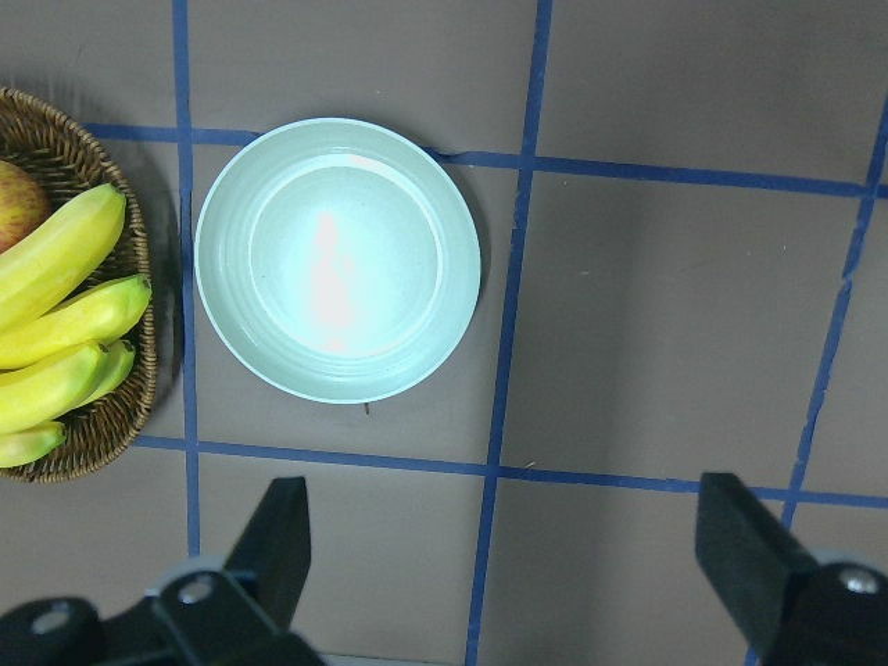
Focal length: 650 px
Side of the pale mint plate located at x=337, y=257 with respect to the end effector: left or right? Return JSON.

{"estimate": "left"}

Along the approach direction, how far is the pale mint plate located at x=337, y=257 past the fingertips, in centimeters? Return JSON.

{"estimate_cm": 31}

